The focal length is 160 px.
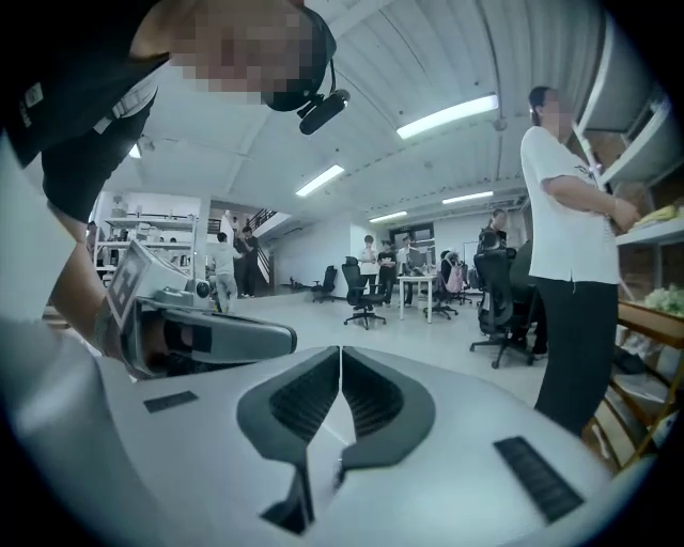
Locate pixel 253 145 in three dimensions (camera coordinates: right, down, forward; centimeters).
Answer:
(-140.7, -200.4, 198.7)

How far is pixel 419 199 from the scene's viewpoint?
4022mm

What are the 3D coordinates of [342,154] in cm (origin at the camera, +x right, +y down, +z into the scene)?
(-0.1, -202.4, 242.2)

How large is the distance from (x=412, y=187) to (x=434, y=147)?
1416 millimetres

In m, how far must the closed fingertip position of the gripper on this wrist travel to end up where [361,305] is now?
2.430

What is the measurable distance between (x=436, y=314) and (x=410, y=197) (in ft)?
10.229

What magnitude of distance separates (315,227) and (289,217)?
1.015m

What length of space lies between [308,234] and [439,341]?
5.215 meters

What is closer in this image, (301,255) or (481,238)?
(481,238)

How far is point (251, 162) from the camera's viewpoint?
2385 mm

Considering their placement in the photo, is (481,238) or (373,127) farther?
(373,127)

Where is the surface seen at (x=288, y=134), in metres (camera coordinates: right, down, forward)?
(-0.795, -2.014, 1.869)

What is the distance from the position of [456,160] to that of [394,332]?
326.5 cm

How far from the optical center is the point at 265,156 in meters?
2.290

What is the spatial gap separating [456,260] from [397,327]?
156.4 cm

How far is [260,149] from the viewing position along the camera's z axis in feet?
6.833

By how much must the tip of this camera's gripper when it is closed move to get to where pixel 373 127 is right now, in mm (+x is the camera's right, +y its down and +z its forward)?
(445, -2102, 1715)

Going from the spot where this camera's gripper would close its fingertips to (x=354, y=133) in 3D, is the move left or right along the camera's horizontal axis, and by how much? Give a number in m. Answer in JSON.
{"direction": "right", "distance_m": 0.178}

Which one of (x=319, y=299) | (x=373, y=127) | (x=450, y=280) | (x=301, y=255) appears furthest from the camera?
(x=301, y=255)

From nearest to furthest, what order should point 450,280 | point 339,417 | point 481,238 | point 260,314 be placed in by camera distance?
point 339,417 → point 481,238 → point 450,280 → point 260,314

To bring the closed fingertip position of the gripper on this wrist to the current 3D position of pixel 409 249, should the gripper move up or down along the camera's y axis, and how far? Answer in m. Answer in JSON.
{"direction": "up", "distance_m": 0.474}

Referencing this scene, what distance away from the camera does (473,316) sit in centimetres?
239.9

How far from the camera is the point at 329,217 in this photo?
5.164m

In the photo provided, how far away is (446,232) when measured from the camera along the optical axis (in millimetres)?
4602

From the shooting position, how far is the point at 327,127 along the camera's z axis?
182.5cm

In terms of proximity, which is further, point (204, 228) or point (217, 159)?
point (204, 228)

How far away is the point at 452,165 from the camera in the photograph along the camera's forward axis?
8.022ft
